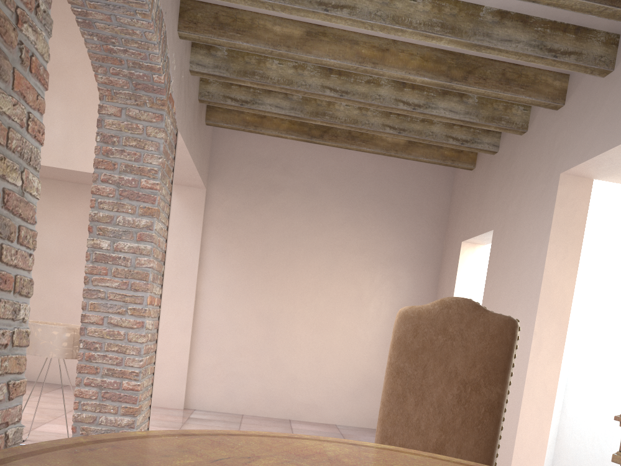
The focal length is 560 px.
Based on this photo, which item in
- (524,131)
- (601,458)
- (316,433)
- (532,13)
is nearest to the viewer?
(532,13)

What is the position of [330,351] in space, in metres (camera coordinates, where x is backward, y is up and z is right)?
(-5.91, -1.23, 0.21)

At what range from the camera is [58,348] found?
355cm

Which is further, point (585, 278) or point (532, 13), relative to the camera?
point (585, 278)

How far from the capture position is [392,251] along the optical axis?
241 inches

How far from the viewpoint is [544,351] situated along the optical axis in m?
3.70

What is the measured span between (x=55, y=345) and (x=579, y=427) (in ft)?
23.7

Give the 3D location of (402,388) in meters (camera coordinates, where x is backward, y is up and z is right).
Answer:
(-2.08, -0.58, 0.35)

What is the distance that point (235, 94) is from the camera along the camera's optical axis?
4.98 m

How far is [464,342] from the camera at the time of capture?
78.8 inches

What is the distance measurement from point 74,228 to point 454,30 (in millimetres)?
4711

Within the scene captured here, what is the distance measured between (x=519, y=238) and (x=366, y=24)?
186cm

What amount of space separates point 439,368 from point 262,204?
4231 millimetres

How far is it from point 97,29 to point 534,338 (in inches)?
124

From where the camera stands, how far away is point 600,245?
8389 millimetres

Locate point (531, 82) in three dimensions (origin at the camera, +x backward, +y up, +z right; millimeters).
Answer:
(-4041, 951, 1451)

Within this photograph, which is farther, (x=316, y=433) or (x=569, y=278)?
(x=316, y=433)

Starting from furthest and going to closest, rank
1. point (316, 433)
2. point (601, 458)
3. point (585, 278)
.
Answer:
point (585, 278)
point (601, 458)
point (316, 433)

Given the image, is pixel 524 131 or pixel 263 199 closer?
pixel 524 131

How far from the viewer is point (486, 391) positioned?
1.91m

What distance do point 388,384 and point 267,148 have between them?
4.32 meters

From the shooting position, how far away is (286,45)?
155 inches

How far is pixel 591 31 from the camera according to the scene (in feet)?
11.6
